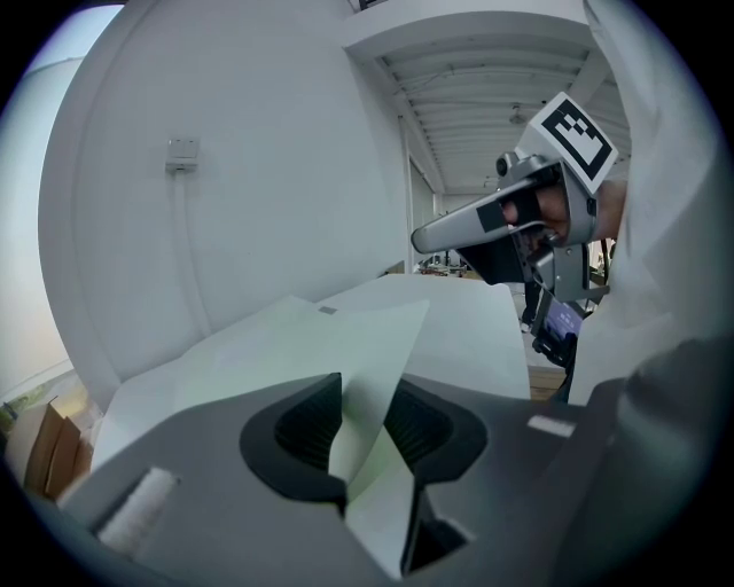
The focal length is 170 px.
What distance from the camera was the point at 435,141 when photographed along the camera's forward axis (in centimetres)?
283.8

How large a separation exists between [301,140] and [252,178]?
0.29m

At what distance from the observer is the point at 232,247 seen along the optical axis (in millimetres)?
411

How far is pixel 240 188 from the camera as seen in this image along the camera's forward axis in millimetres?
398

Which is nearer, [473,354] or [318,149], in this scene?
[473,354]

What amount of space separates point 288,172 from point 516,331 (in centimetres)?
85.7

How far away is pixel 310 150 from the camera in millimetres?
591

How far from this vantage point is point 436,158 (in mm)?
3517

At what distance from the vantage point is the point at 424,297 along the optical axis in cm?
61.2

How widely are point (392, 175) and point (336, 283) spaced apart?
1.39m

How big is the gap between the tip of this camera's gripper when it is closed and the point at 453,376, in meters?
0.22

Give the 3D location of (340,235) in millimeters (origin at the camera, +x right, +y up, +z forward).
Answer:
(-122, 266, 828)

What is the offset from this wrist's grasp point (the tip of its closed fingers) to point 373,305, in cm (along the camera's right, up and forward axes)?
(2.1, -0.1, 46.2)

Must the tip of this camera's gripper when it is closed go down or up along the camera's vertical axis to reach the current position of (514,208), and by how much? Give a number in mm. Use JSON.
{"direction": "up", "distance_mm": 115}

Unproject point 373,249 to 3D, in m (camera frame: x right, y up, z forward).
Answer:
(0.059, 0.276, 1.170)

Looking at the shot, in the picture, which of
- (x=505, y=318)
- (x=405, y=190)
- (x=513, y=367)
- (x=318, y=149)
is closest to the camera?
(x=513, y=367)

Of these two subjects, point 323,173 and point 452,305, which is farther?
point 323,173

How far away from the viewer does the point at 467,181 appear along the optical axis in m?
4.43

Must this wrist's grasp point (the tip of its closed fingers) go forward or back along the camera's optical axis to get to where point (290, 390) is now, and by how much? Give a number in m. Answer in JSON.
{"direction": "back", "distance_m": 0.025}

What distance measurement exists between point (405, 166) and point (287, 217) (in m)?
2.17

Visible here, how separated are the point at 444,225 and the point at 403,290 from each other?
58.8 cm

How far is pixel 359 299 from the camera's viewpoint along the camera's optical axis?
63.6 cm

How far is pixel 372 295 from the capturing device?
68.3 centimetres

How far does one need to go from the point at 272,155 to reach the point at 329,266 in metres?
0.50

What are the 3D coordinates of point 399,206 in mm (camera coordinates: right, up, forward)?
(378, 892, 1744)

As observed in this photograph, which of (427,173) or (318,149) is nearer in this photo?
(318,149)

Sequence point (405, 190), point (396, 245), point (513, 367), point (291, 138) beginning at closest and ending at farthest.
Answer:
point (513, 367), point (291, 138), point (396, 245), point (405, 190)
